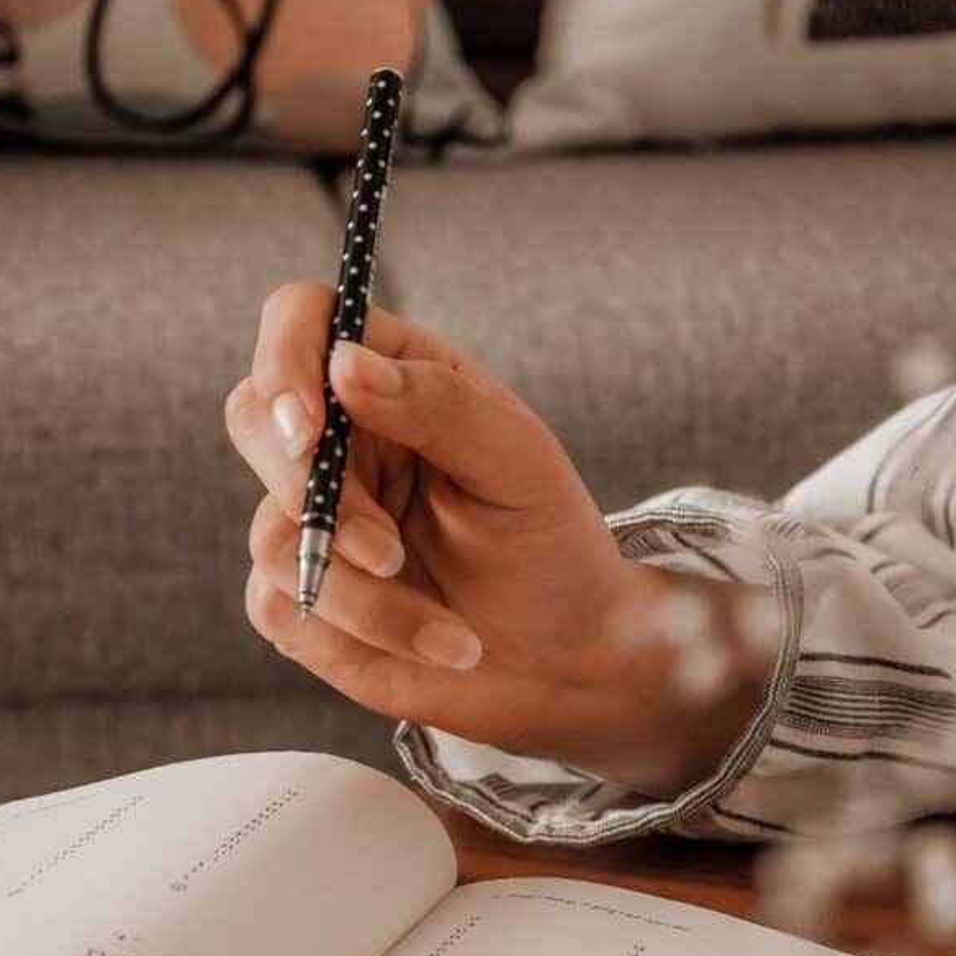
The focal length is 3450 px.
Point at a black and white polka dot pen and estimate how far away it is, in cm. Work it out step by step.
Position in the image: (347, 328)
Edges: (302, 614), (388, 66)
Apparent size = √((388 − 302)² + (614 − 66)²) = 555 px
True size ≈ 13.8 cm
Depth = focal length × true size / apparent size = 3450 × 13.8 / 555 = 85.8 cm
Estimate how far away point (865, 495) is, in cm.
104.0
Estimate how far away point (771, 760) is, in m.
0.917
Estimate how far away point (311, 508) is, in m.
0.847
